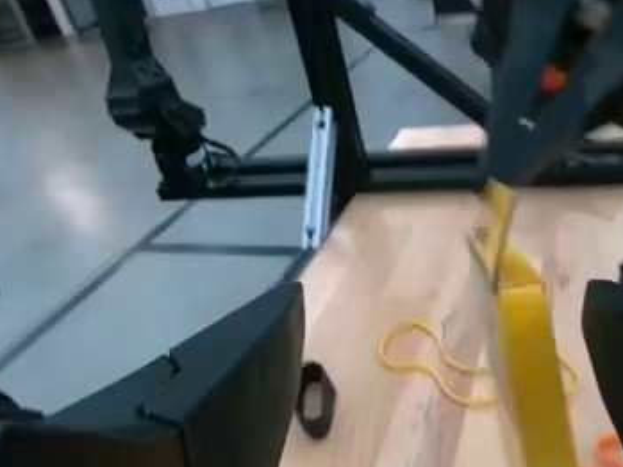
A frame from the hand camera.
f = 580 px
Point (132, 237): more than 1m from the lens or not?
yep
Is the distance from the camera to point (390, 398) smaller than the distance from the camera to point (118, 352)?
yep
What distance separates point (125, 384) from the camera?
about 0.07m
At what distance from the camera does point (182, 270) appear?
about 2.35m
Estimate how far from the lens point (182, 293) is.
about 2.21m
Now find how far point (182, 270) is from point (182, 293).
about 0.17m
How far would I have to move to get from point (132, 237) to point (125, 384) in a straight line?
about 2.77m
